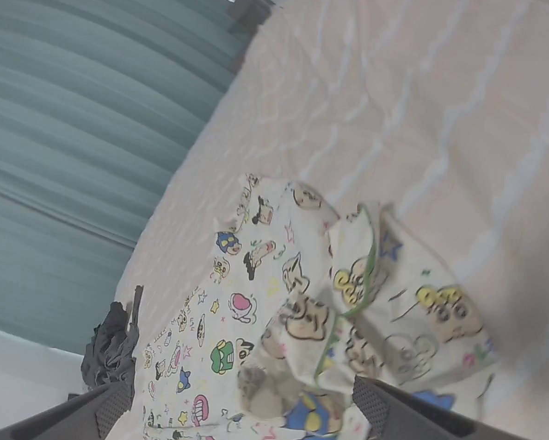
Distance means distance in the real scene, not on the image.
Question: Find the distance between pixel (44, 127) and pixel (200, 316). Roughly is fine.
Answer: 1.63 m

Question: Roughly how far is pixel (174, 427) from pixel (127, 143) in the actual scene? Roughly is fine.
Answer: 1.55 m

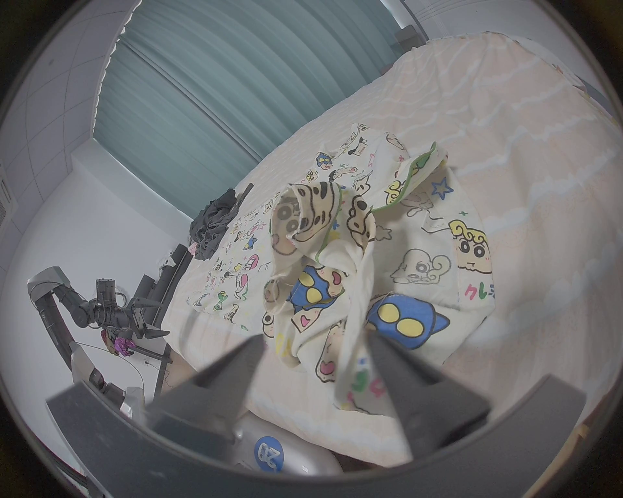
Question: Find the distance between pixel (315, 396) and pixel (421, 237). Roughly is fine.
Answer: 0.17 m

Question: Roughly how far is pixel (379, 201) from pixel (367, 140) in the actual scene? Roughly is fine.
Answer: 0.18 m

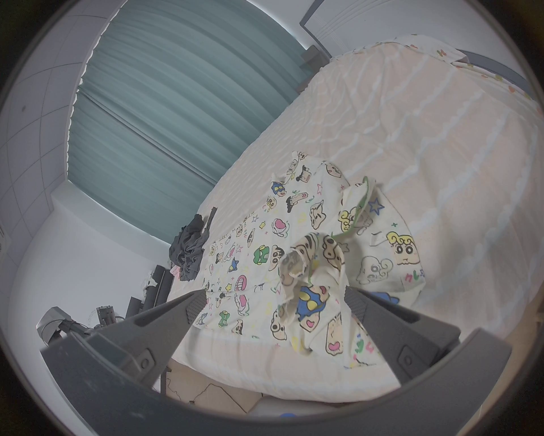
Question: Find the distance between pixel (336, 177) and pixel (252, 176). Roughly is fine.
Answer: 0.51 m

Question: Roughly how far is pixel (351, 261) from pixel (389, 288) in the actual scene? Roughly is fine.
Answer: 0.06 m

